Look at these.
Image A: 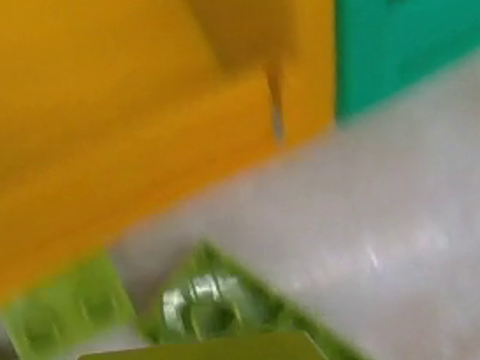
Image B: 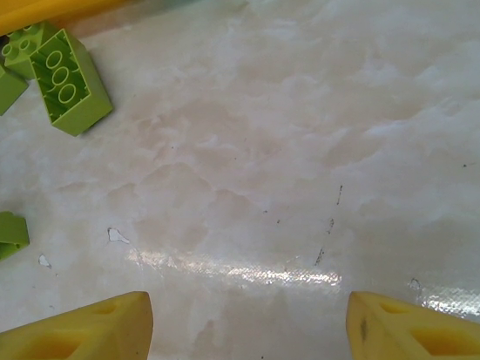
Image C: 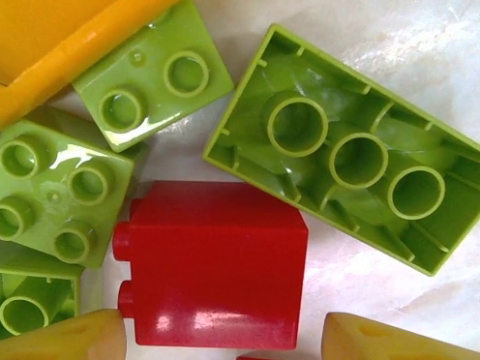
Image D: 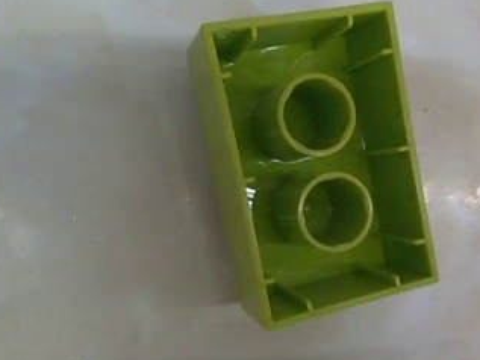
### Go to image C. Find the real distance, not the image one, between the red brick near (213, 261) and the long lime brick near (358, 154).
1.7 inches

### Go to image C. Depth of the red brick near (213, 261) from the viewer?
3.2 inches

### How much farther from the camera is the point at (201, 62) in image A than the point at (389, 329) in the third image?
4.8 inches

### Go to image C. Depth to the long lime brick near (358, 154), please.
3.7 inches

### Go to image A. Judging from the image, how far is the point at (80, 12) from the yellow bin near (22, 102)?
1.2 inches

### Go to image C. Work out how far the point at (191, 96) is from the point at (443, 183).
2.4 inches

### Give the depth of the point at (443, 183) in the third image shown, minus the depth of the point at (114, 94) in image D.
-0.9 inches

